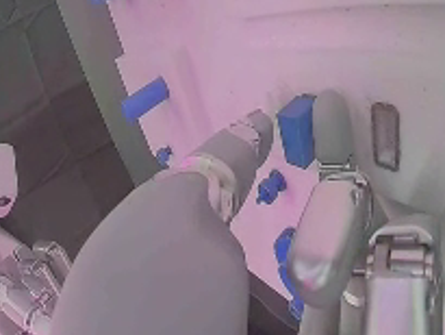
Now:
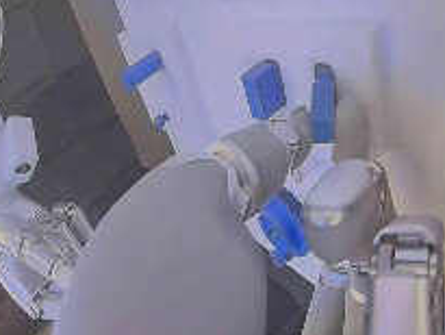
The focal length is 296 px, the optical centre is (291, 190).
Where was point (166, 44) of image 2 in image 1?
[172, 72]
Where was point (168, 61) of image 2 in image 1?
[175, 91]
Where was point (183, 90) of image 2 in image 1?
[192, 124]
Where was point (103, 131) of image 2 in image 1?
[97, 159]
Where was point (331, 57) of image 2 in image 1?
[396, 97]
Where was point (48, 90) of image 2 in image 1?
[42, 115]
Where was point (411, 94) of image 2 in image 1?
out of view
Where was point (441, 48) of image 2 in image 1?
out of view
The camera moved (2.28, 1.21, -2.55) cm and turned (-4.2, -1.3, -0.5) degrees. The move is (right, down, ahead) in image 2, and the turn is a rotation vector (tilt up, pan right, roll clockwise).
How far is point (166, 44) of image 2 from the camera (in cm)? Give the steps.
In image 1: (172, 72)
Lens distortion: too large to triangulate
Depth by eye ≈ 22.4 cm
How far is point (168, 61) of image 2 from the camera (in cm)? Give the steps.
In image 1: (175, 91)
Lens distortion: too large to triangulate
Depth by eye ≈ 23.7 cm
